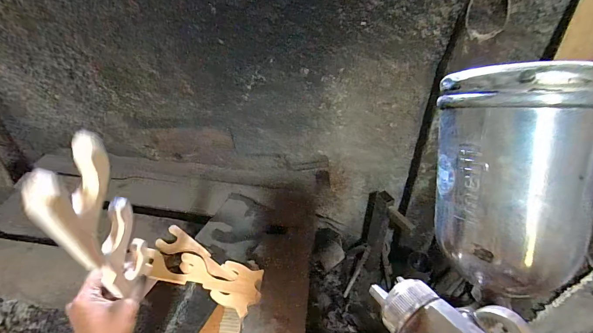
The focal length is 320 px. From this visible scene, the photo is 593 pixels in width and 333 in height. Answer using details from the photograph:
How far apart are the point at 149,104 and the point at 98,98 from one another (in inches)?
7.96

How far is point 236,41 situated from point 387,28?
48.5 centimetres

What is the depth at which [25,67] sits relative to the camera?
1.20m

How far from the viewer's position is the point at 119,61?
114.8cm

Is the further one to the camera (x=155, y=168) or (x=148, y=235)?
(x=155, y=168)

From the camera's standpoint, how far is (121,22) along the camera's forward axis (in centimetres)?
105.6

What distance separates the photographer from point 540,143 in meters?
0.16

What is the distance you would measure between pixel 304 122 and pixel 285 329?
70.8cm

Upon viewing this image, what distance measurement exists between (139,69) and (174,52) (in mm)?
157

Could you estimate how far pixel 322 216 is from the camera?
1.57 meters

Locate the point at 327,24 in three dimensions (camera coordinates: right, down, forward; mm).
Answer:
(94, -433, 981)

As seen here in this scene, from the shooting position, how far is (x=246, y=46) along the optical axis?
1.08 meters

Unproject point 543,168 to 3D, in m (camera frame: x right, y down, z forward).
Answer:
(0.127, 0.001, 0.166)

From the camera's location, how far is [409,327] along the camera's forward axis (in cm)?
17.7

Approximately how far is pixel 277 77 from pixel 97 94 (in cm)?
70.2

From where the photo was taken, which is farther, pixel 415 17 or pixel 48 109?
pixel 48 109

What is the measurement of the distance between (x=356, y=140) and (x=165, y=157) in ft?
2.53

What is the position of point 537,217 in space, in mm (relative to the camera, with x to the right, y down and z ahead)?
(128, 27, 171)

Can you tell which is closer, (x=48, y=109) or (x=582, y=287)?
(x=582, y=287)

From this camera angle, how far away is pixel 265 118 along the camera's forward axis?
122.3 centimetres

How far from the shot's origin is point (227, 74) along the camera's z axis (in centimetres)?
114.6

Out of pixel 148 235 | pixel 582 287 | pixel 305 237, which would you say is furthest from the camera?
pixel 305 237

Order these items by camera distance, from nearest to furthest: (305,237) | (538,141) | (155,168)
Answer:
(538,141)
(155,168)
(305,237)
